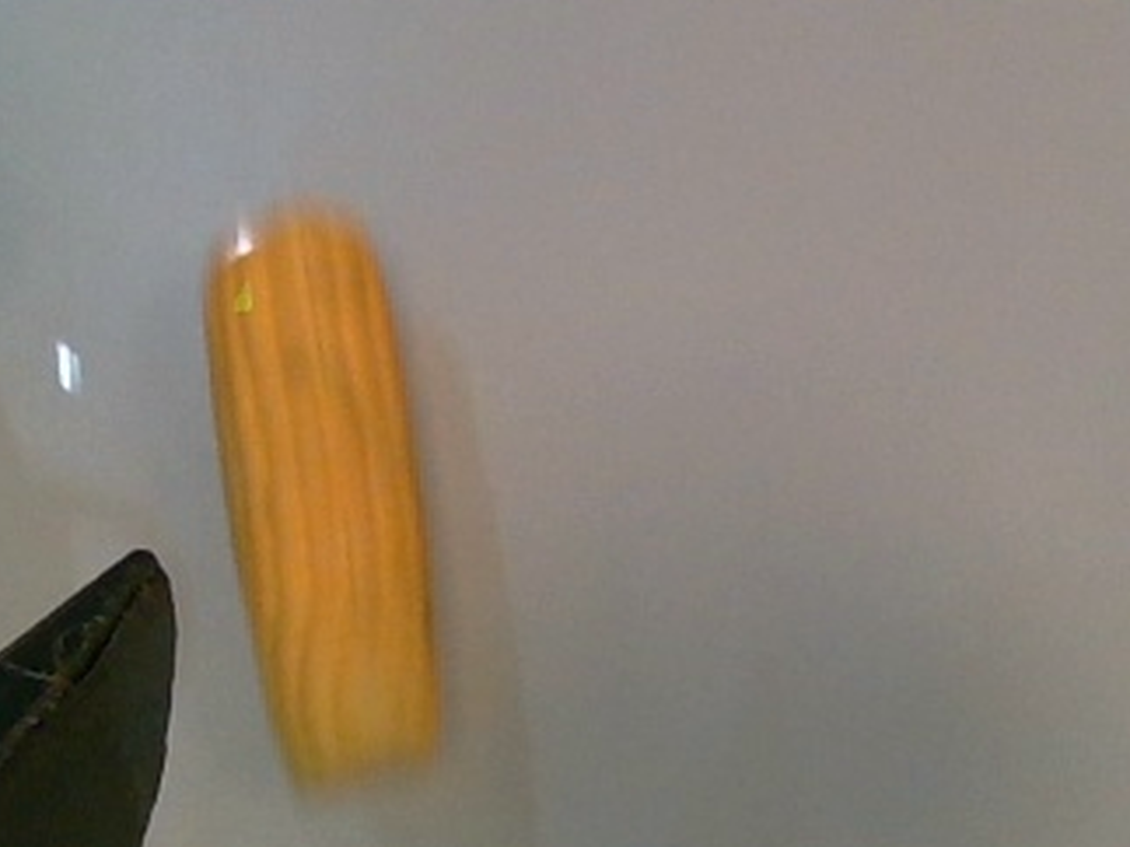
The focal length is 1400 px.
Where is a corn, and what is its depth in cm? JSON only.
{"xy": [306, 379], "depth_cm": 36.3}
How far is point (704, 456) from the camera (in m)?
0.396
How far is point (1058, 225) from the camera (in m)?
0.423
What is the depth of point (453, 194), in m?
0.450
